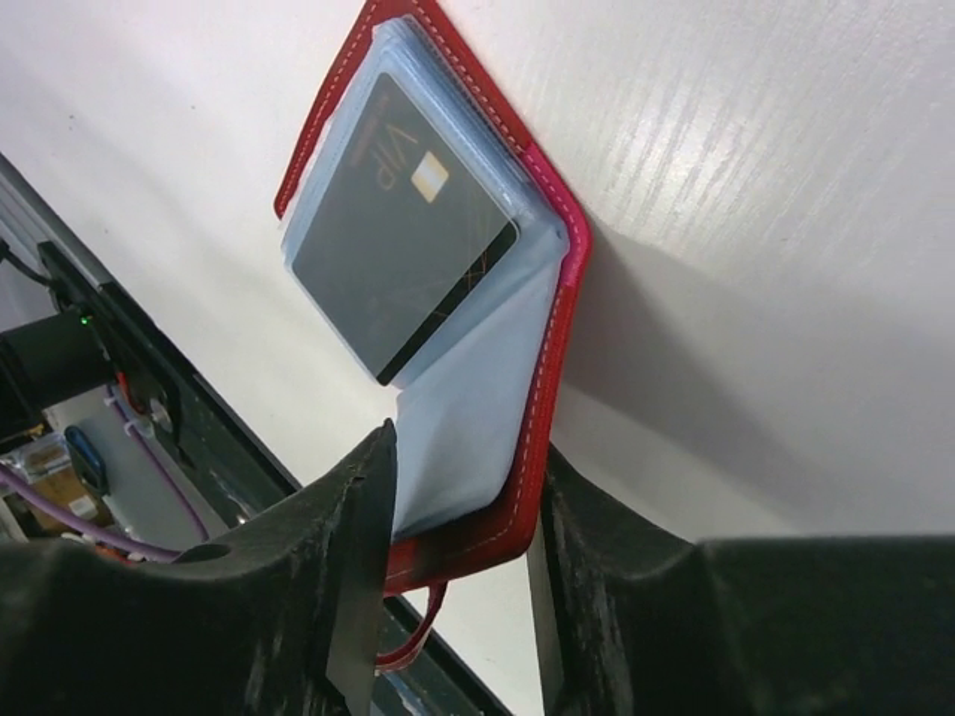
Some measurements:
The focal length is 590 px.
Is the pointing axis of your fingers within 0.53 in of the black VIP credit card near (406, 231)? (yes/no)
no
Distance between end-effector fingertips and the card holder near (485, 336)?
Distance is 2.8 cm.
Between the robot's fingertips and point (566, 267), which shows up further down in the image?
The robot's fingertips are further down in the image.
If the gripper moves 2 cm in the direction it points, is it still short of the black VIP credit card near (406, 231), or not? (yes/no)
yes
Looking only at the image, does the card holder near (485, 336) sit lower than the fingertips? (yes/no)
No.
